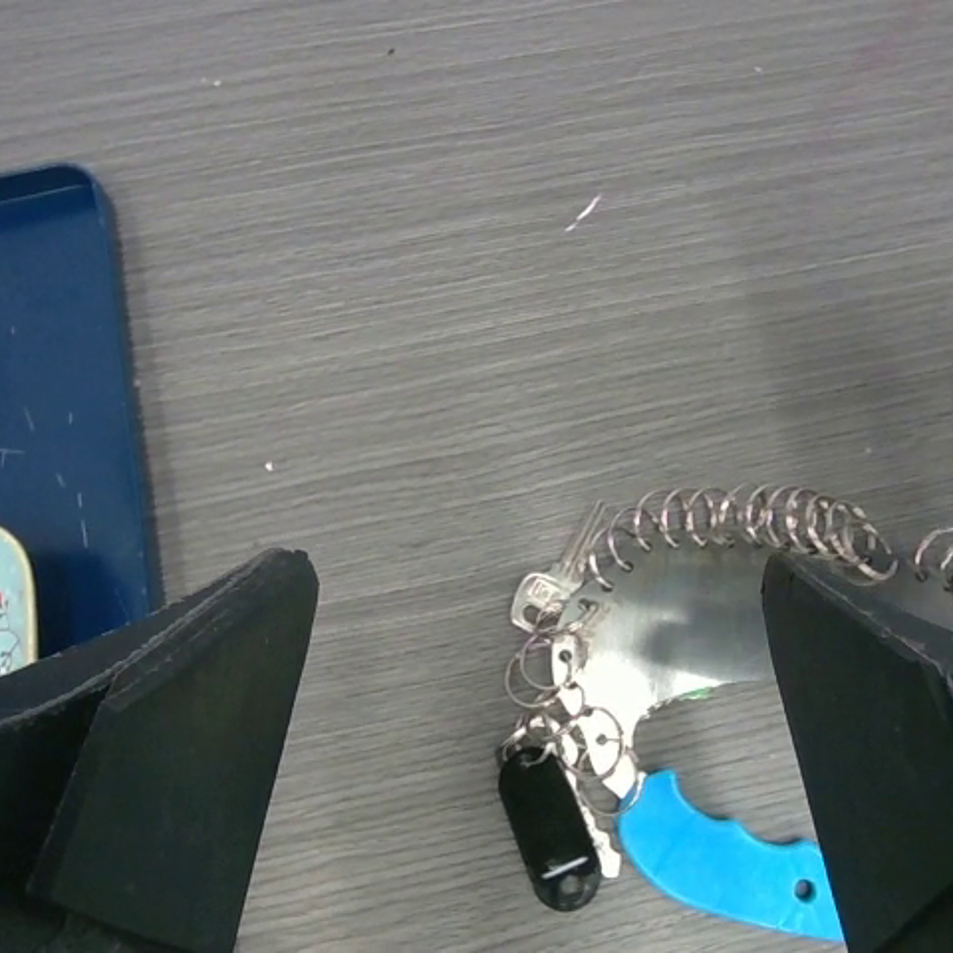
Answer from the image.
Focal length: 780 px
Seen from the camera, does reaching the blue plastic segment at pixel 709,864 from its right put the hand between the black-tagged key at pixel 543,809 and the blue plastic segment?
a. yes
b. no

b

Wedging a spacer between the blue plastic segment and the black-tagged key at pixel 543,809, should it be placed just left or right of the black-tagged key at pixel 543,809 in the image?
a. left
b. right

b

